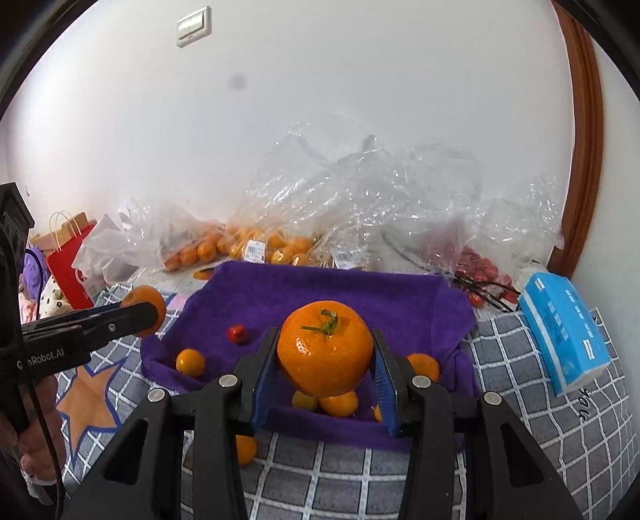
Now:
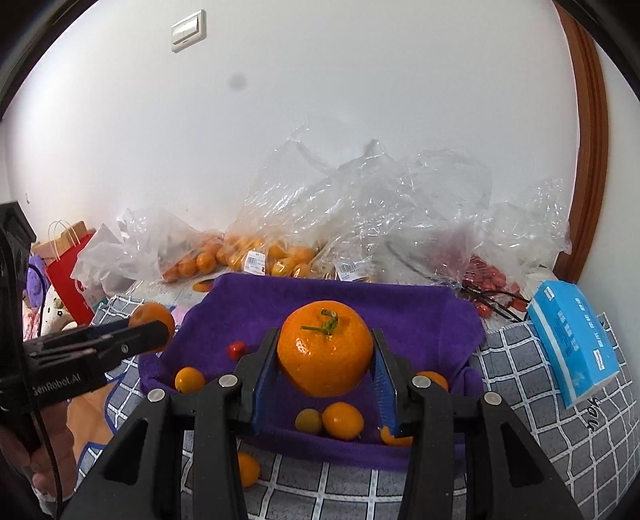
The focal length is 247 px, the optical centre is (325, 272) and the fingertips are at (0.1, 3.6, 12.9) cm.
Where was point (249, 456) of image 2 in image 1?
[247, 436]
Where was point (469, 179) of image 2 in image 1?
[461, 172]
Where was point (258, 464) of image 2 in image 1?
[255, 442]
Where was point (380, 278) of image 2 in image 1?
[375, 266]
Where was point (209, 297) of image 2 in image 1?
[210, 284]
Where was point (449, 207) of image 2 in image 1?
[442, 199]
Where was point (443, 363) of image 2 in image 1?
[435, 347]
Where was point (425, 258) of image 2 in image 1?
[420, 248]
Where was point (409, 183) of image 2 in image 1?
[403, 174]
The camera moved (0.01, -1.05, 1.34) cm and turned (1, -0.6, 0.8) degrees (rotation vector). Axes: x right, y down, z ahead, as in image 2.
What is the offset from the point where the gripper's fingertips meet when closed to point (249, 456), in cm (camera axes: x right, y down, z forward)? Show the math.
Match in image 1: (247, 436)
Lens distortion: too large to triangulate
Depth ≈ 15.8 cm
Right of the camera ≈ -6.4 cm
Down from the camera ≈ 15.5 cm
Offset = (right, down, depth) - fingertips = (-6.4, 15.5, 15.8) - (0.1, 3.6, 12.9) = (-6.5, 11.9, 2.9) cm
Is that point where the fingertips would close? no
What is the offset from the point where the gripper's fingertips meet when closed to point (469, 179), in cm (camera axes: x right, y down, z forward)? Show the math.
Match in image 1: (461, 172)
Lens distortion: too large to triangulate
Depth ≈ 20.4 cm
Right of the camera ≈ 14.4 cm
Down from the camera ≈ -9.4 cm
Offset = (right, down, depth) - fingertips = (14.4, -9.4, 20.4) - (0.1, 3.6, 12.9) = (14.3, -13.0, 7.5) cm
Is that point where the fingertips would close? no
